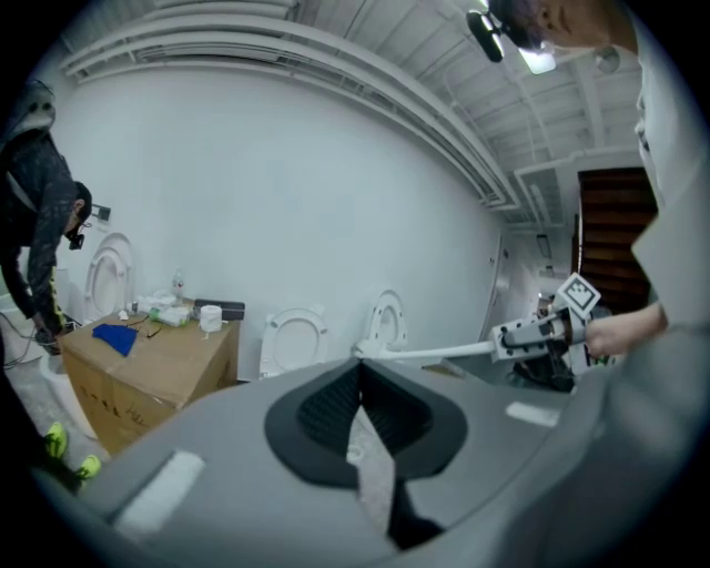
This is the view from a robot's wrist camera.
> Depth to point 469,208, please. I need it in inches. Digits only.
77.1
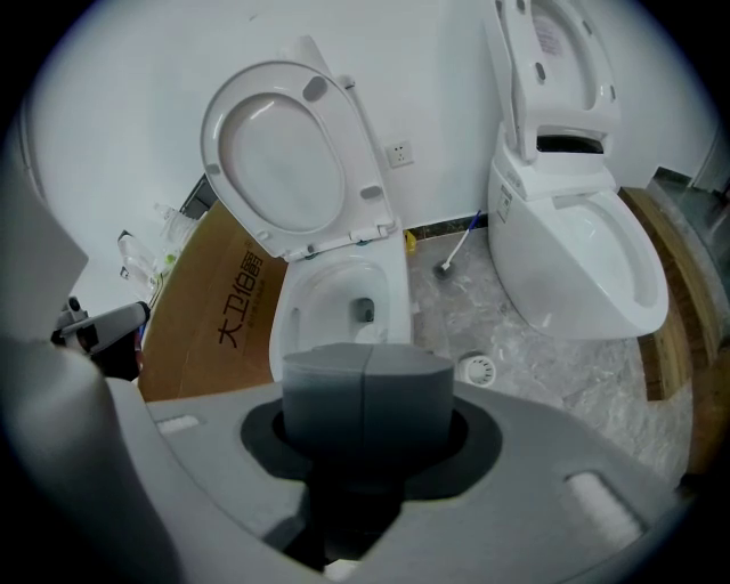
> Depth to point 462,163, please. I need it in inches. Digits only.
19.8
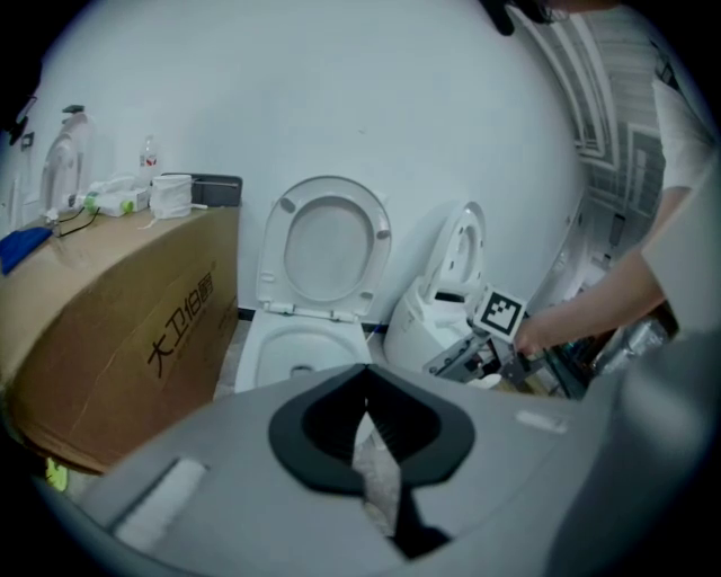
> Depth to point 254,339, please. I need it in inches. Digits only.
15.6
